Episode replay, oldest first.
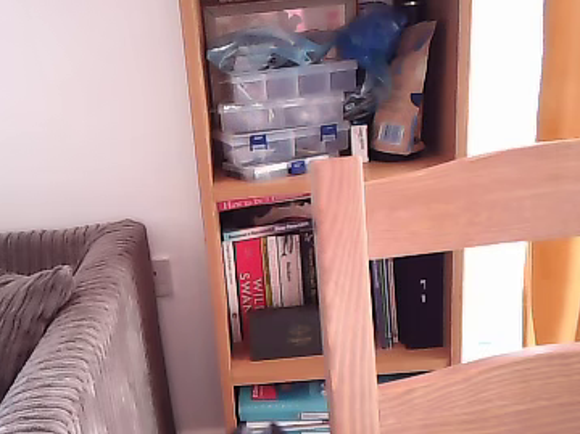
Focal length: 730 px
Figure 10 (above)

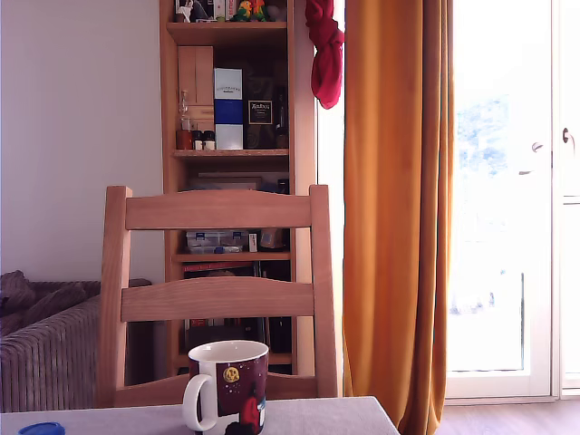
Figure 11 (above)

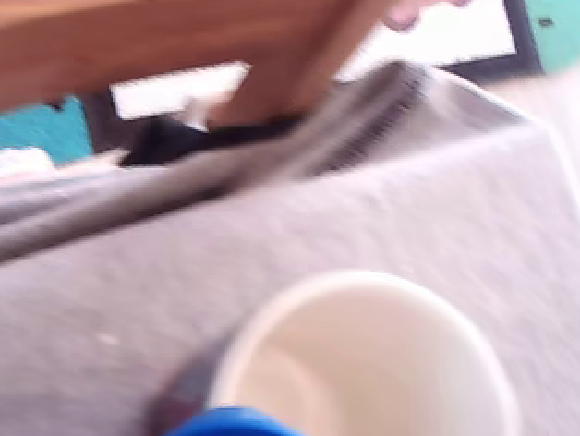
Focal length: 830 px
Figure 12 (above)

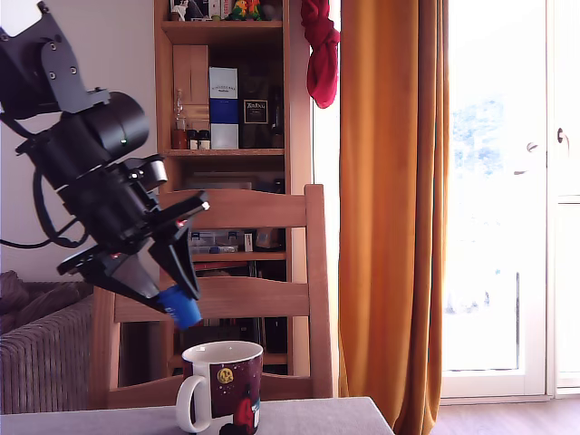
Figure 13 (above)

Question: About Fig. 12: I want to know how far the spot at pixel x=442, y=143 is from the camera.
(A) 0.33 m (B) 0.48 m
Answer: A

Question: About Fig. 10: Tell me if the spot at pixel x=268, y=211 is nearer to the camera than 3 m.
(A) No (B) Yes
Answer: B

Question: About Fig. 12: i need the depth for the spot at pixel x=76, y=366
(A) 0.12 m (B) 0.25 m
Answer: B

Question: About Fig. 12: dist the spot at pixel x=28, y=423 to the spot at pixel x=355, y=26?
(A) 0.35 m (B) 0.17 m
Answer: B

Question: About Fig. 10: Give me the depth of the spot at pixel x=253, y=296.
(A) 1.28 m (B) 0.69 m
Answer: A

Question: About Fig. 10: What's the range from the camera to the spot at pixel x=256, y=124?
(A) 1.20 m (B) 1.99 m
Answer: A

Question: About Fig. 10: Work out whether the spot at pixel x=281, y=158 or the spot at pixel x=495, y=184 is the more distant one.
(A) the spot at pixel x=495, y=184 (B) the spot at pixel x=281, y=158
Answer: B

